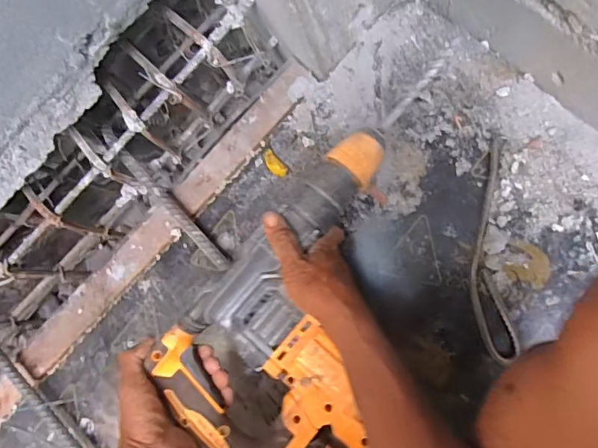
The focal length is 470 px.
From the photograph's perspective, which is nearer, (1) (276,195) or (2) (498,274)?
(2) (498,274)

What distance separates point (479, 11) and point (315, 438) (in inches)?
20.64

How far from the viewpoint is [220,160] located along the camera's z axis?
680 millimetres

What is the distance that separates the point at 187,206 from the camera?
2.231 feet

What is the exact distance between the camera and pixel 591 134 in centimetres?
58.1

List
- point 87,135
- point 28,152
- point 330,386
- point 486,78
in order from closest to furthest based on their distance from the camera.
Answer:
point 330,386, point 28,152, point 486,78, point 87,135

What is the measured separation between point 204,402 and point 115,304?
27.0 cm

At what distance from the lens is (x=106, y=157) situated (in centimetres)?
62.7

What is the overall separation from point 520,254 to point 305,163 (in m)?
0.300

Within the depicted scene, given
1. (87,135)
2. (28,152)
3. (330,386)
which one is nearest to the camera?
(330,386)

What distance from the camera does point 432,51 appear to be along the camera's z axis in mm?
630

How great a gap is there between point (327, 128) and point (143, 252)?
321 millimetres

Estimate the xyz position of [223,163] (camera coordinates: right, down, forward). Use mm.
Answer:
(-108, -87, 679)

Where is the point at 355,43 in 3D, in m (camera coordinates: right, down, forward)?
(0.077, -0.247, 0.647)

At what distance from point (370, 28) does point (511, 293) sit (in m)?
0.394

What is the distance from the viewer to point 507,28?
0.554m

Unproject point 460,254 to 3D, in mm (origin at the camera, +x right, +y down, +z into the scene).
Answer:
(205, 38, 601)

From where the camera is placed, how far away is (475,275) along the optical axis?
0.589 metres

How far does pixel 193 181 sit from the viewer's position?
68.5 cm

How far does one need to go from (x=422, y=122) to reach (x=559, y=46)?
174 mm

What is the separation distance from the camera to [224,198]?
26.35 inches

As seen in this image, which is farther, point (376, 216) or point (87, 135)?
point (87, 135)

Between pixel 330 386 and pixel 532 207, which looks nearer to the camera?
pixel 330 386
